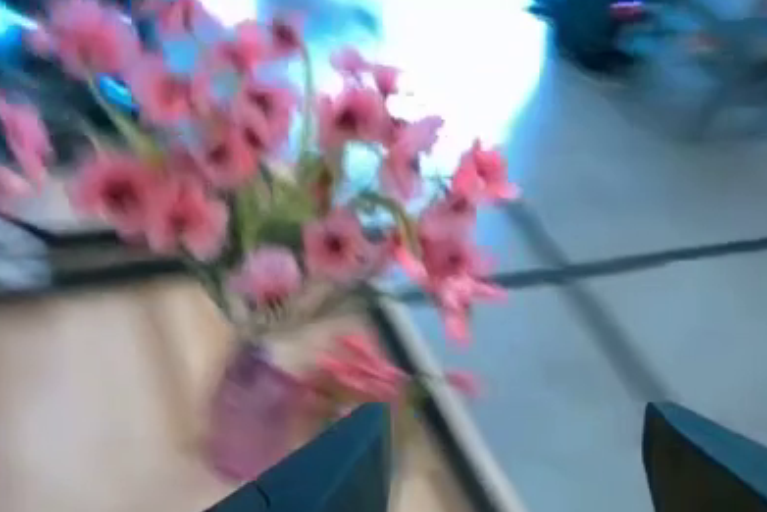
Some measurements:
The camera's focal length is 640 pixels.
The TCP must translate sideways to align with the pink vase at (255, 403), by 7 in to the left.
In the gripper's forward direction, the gap from the tips to the pink vase at (255, 403) measures 12 in.
